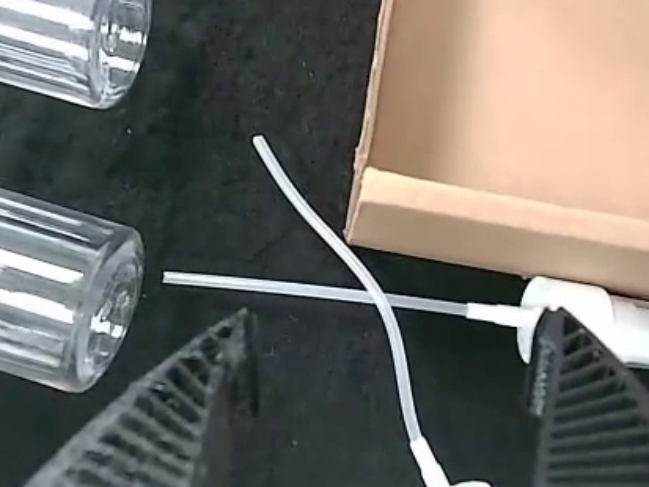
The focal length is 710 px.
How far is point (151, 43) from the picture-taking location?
8.37 inches

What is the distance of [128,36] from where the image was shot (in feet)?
0.634

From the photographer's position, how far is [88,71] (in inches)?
7.08

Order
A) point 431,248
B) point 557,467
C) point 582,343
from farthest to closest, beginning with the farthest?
1. point 431,248
2. point 582,343
3. point 557,467

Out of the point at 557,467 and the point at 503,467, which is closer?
the point at 557,467

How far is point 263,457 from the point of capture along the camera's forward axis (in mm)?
189

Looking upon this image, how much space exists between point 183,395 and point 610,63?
6.60 inches

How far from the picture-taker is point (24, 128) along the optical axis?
0.671 feet

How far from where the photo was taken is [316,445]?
190 millimetres

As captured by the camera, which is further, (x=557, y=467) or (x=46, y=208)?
(x=46, y=208)

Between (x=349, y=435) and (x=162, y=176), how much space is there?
89mm

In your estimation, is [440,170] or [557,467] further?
[440,170]

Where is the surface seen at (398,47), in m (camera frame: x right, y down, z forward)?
(0.022, -0.059, 0.213)

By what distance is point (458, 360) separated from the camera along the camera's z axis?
0.641 feet

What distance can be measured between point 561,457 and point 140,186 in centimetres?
14.4

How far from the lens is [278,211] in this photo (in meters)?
0.203

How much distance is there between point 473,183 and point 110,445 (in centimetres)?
13.7

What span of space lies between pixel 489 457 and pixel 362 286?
0.057 meters

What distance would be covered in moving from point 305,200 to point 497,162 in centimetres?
5.7

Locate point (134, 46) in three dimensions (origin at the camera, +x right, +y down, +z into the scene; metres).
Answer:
(-0.053, -0.055, 0.199)

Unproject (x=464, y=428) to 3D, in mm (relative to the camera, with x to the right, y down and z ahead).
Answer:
(38, 50, 192)

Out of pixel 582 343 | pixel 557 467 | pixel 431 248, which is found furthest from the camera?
pixel 431 248

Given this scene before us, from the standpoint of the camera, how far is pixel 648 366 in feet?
0.633
